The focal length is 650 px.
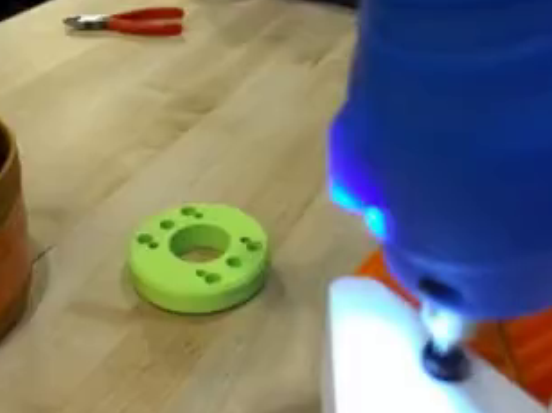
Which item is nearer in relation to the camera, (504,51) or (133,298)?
(504,51)

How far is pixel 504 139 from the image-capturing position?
0.094 meters

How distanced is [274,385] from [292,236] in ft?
0.415

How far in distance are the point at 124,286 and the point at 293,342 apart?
11.3 centimetres

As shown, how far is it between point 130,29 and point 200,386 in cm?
50.0

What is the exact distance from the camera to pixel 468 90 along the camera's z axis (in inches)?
3.64

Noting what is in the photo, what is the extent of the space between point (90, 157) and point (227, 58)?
0.220 metres

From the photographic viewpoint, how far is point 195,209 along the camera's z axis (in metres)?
0.438

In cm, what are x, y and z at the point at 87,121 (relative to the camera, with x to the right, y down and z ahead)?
(-16.4, -7.4, 57.5)

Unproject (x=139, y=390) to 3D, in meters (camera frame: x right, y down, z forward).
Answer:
(-0.071, 0.096, 0.345)

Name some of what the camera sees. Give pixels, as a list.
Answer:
- screw (443,360)

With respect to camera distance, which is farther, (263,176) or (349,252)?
(263,176)

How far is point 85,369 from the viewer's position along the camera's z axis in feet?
1.168

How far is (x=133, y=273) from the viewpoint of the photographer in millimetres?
394

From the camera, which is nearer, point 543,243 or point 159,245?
point 543,243

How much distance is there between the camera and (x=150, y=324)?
38.3 centimetres

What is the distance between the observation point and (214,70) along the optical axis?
0.663 metres

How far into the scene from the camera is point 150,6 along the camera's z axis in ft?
2.643
